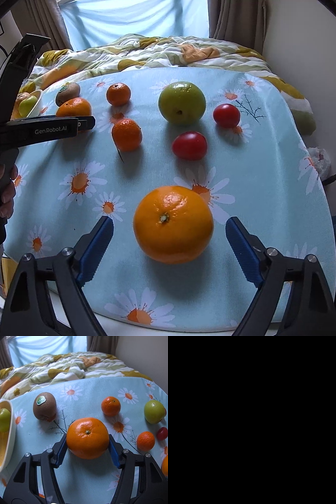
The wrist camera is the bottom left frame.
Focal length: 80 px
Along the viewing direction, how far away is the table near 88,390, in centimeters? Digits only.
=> 18.2
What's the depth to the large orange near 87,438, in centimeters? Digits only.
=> 8.5
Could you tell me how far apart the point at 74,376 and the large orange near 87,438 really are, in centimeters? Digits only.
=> 42.5
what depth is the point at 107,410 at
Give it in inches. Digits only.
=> 5.2
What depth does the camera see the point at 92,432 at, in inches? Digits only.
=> 3.5
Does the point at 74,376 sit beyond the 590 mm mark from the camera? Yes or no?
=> No
